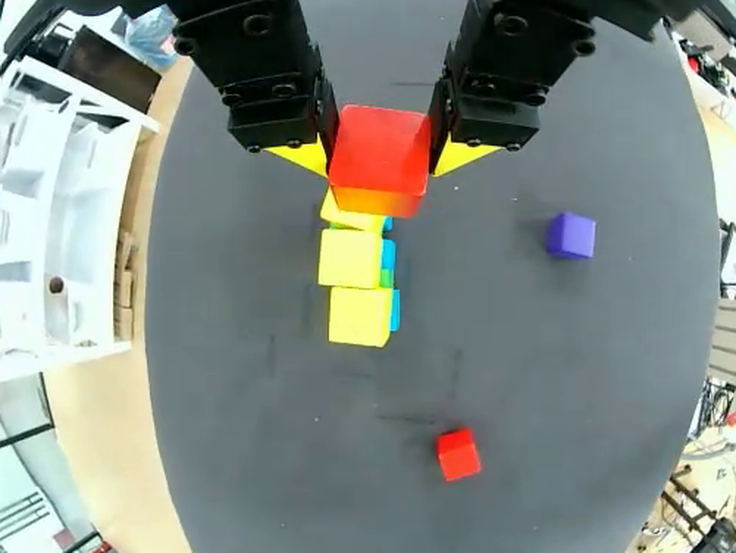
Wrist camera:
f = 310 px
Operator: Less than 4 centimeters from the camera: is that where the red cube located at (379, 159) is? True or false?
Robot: false
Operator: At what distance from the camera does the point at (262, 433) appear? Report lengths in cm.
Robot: approx. 26.2 centimeters
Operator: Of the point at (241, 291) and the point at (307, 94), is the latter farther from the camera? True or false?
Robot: false
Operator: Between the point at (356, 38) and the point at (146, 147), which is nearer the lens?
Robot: the point at (356, 38)
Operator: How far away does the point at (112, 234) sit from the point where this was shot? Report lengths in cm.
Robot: approx. 103.8 centimeters
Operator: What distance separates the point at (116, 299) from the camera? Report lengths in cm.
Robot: approx. 110.6 centimeters
